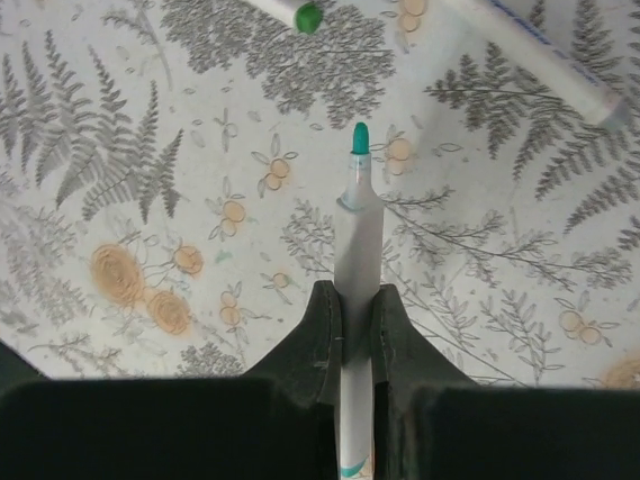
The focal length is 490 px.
Which of pixel <611, 177> and pixel <181, 64> is at the greater distance from the camera?
pixel <181, 64>

How far is it from pixel <86, 454> over to pixel <181, 64>? Report lengths in meters.
0.24 m

If you measured straight from pixel <544, 322> to pixel <253, 17> with a ruler, what would you get? Report lengths in meters.
0.19 m

Work out how far pixel <348, 74> is from the camera's viewpoint. Report lengths in meters.
0.21 m

Is it pixel <544, 322> or pixel <86, 454> that's closer to the camera?
pixel <86, 454>

Depth check: is pixel <559, 102> in front of pixel <253, 17> from the camera's point of view? Answer yes or no.
yes

Distance, pixel <611, 177> to pixel <559, 102>? Report lengths in meters.
0.04 m

